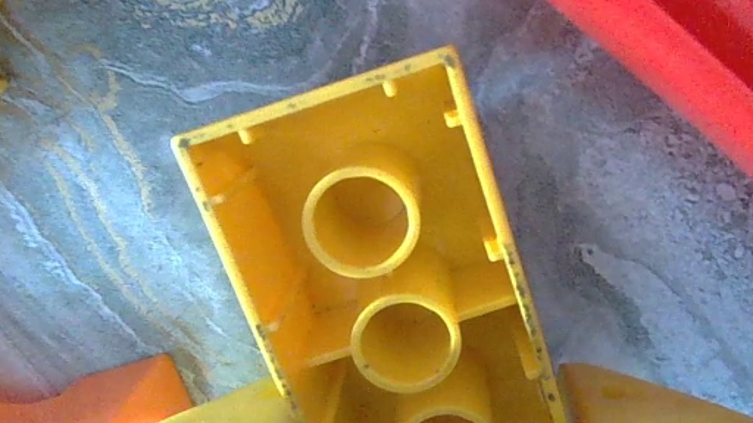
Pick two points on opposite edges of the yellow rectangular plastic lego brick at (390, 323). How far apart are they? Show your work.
Actual span ≈ 3.2 cm
Opposite edges: (267, 362), (525, 281)
Span in pixels = sqrt((525 - 267)^2 + (362 - 281)^2) = 270 px
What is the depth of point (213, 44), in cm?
8.1
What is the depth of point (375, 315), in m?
0.077
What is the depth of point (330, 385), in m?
0.080
